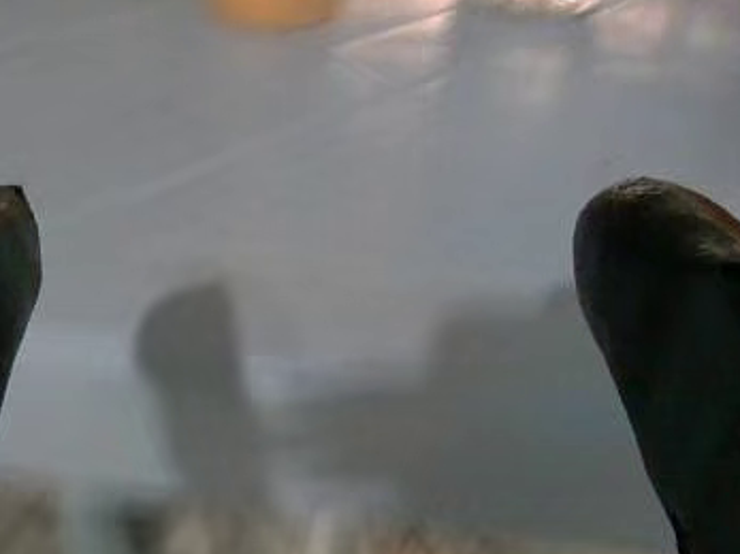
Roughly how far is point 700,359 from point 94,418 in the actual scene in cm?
12.2
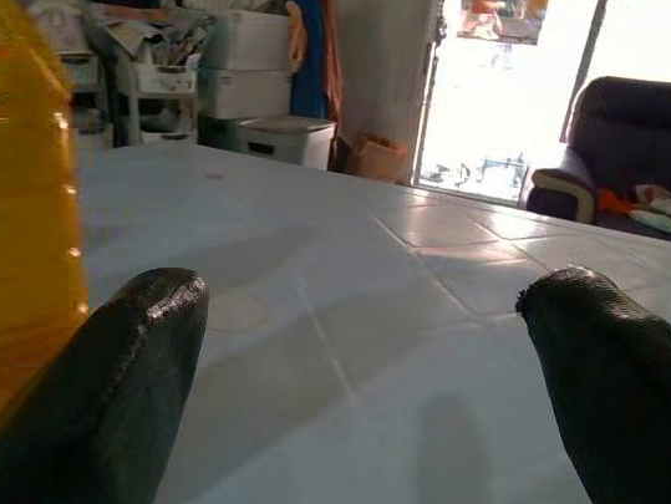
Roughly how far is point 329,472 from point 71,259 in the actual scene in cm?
12.2
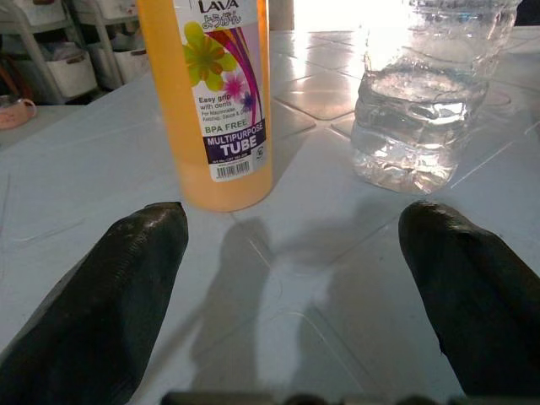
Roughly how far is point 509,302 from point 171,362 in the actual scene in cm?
10.0
